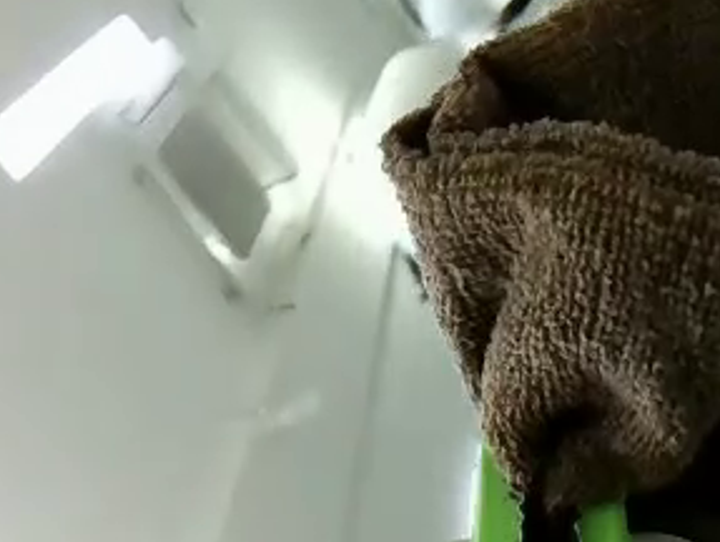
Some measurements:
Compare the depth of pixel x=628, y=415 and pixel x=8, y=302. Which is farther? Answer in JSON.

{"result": "pixel x=8, y=302"}

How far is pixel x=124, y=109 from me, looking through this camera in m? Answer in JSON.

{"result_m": 2.96}

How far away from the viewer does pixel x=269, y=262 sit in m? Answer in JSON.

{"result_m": 3.30}

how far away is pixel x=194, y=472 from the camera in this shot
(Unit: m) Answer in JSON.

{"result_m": 2.48}

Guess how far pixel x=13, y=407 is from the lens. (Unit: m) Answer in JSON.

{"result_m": 2.06}

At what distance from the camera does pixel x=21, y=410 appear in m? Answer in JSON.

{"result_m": 2.08}

